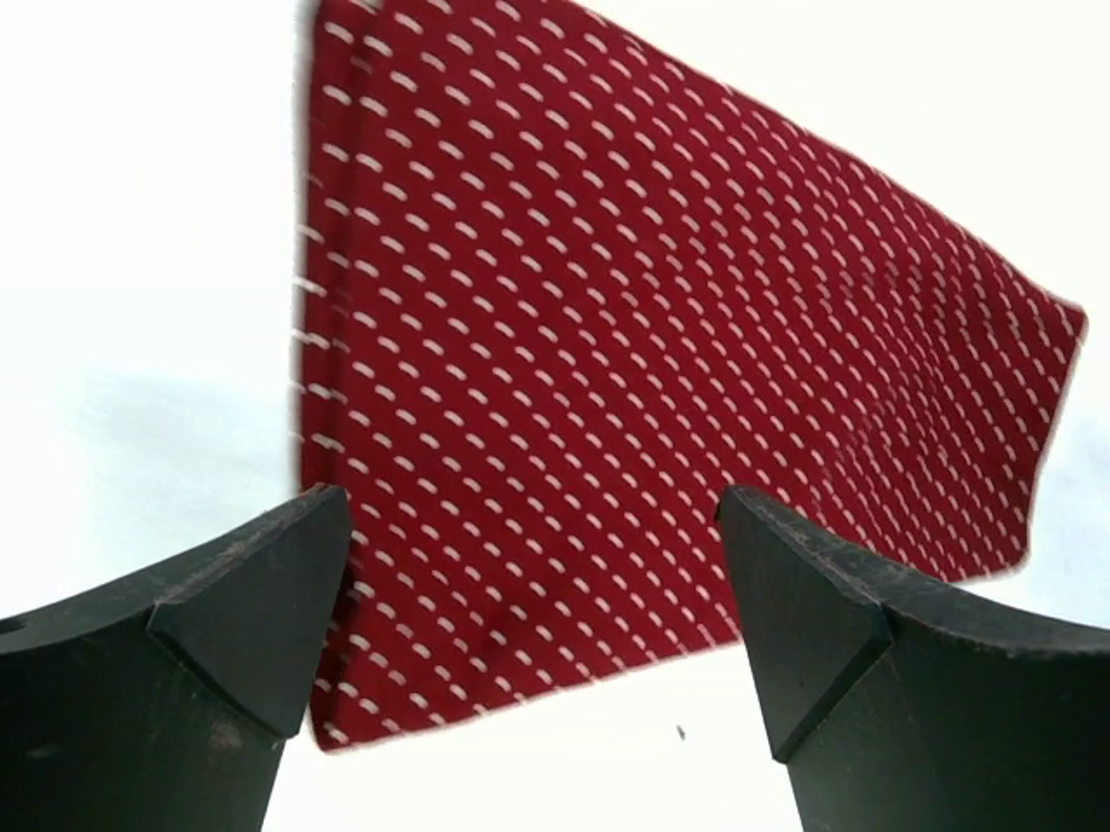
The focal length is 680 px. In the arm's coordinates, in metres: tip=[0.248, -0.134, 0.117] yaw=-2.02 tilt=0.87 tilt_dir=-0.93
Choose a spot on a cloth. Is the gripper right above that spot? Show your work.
Cloth: pixel (607, 295)
Where the gripper would land: (404, 434)
Error right in the picture ≈ 0.082 m
Error up in the picture ≈ 0.048 m
Picture right, in the arm's axes = (cos(yaw), sin(yaw)) = (cos(-2.02), sin(-2.02)) = (-0.434, -0.901)
Picture up, in the arm's axes = (-sin(yaw), cos(yaw)) = (0.901, -0.434)
Move = error right · picture right + error up · picture up = 0.082 · (-0.434, -0.901) + 0.048 · (0.901, -0.434) = (0.008, -0.095) m
Goal = tip + move = (0.248, -0.134) + (0.008, -0.095) = (0.256, -0.229) m
Length of the move = √(0.008² + (-0.095)²) = 0.095 m
Lined up (within 0.02 m)? 0.095 ≥ 0.02, so no
